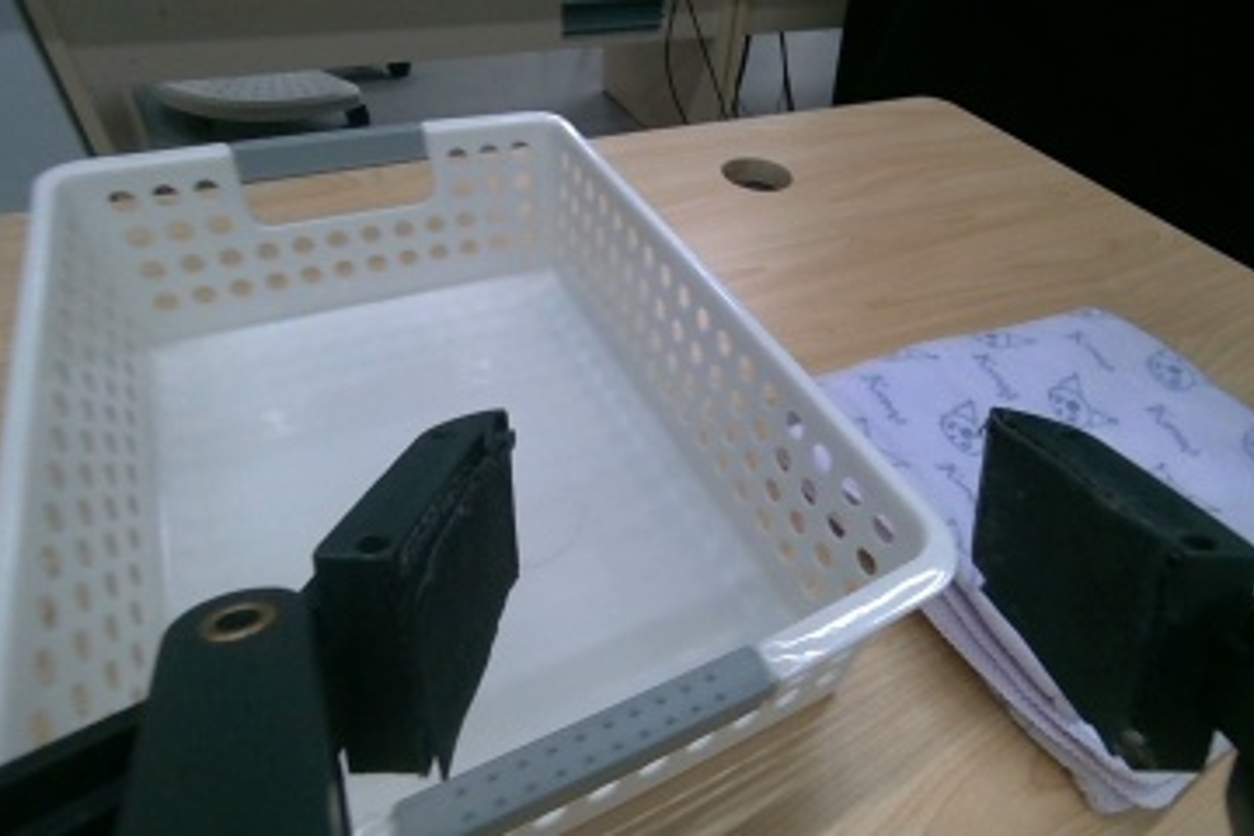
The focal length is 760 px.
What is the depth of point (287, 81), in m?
1.676
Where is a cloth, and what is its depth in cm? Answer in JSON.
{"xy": [1071, 367], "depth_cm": 33.9}
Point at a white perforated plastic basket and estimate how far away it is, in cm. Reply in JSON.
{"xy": [245, 353], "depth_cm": 33.6}
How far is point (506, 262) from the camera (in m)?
0.392
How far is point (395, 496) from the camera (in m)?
0.078
